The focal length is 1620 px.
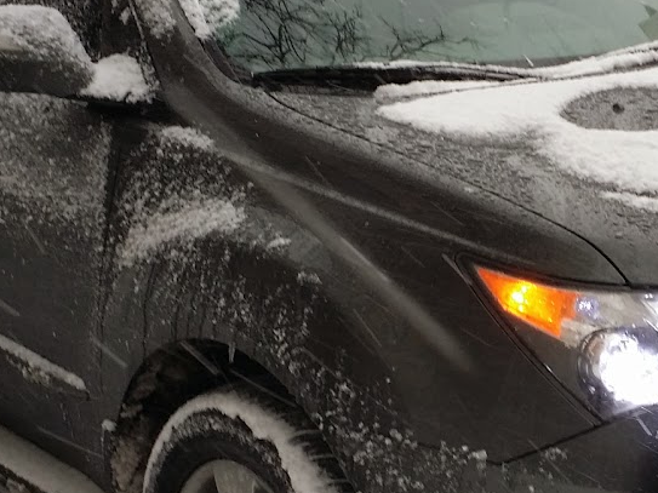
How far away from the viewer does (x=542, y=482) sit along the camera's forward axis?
2436mm

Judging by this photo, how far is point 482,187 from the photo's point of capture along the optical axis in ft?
8.68

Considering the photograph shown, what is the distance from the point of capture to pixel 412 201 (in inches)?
105

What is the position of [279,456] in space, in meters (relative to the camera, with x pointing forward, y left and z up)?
(2.76, 0.08, -0.35)

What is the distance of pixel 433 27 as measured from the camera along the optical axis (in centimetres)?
337

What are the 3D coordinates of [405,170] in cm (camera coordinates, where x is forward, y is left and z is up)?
(272, -13, 13)

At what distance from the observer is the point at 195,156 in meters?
3.07

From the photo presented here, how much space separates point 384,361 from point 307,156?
448mm

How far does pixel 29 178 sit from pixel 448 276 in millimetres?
1219

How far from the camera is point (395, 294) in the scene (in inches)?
103

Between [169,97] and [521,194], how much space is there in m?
0.84

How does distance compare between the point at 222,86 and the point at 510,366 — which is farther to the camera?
the point at 222,86

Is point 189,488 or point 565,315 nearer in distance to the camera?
point 565,315

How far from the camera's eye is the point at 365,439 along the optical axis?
2621 mm

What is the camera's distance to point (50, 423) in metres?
3.50

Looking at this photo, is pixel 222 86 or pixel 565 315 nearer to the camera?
pixel 565 315

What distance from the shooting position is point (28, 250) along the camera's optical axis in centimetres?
345

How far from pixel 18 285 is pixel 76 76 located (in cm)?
54

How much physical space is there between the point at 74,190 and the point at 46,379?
41 centimetres

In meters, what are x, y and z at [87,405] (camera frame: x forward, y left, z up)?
(3.32, 0.48, -0.32)

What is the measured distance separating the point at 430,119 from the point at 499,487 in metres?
0.77
